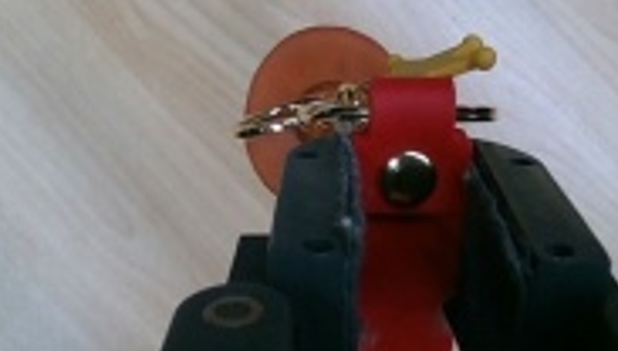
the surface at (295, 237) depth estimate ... 3.2 inches.
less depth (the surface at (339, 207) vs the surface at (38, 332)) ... The surface at (339, 207).
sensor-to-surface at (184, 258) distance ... 12.5 inches.
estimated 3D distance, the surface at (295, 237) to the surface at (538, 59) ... 11.1 inches.
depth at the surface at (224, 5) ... 12.3 inches.
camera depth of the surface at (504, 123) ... 13.1 inches.
